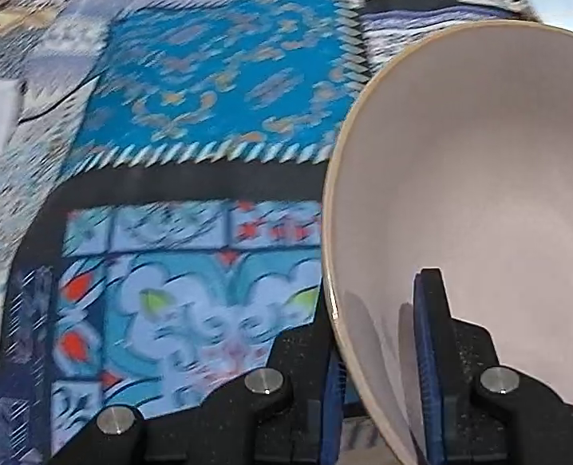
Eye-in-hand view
Of the pair the spot at (1, 84) and the spot at (167, 315), the one farther out is the spot at (1, 84).
Of the pink plate @ (553, 199) and the spot at (138, 351), the one sitting further away is the spot at (138, 351).
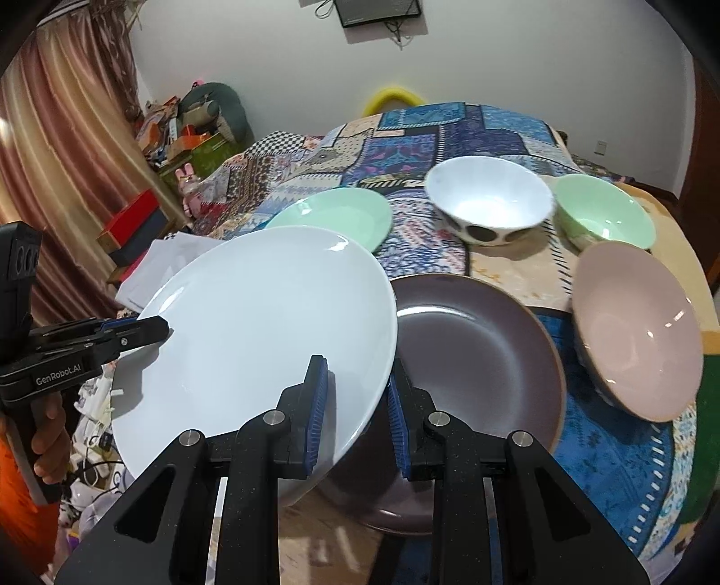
Of the pair the mint green plate @ (338, 216) and the dark brown plate @ (477, 360), the one farther out is the mint green plate.
Of the large white plate @ (261, 333) and the patchwork cloth @ (450, 131), the one sitting further away is the patchwork cloth.
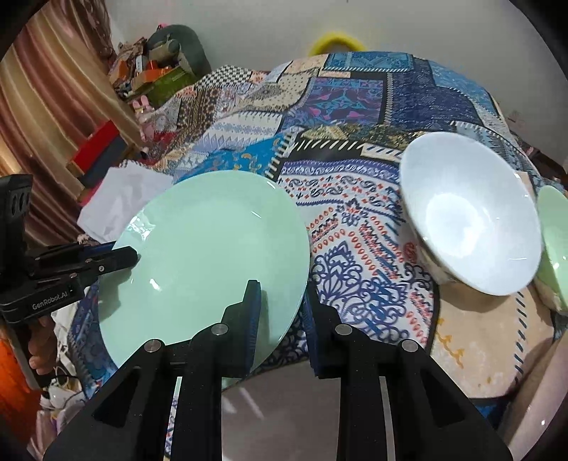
Of the pair the spot at (281, 220) and the crumpled white cloth @ (121, 202), the one farther out is the crumpled white cloth @ (121, 202).
Of the spot at (195, 307) and the spot at (151, 214), the one sitting further away is the spot at (151, 214).
